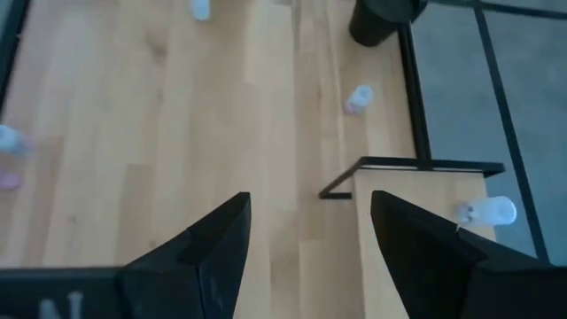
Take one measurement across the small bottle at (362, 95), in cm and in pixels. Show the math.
Physical span ≈ 6.0 cm
Opposite edges: (349, 112), (370, 87)
Span in pixels = √((370 - 349)² + (112 - 87)²) = 33 px
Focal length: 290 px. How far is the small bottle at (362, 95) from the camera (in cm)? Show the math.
Depth = focal length × physical span / span in pixels = 290 × 6.0 / 33 = 52.7 cm
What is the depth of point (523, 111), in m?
1.753
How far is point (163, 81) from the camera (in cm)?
50.8
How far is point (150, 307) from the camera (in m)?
0.041
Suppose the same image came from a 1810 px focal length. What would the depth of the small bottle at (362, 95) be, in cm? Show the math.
Depth = focal length × physical span / span in pixels = 1810 × 6.0 / 33 = 329.1 cm
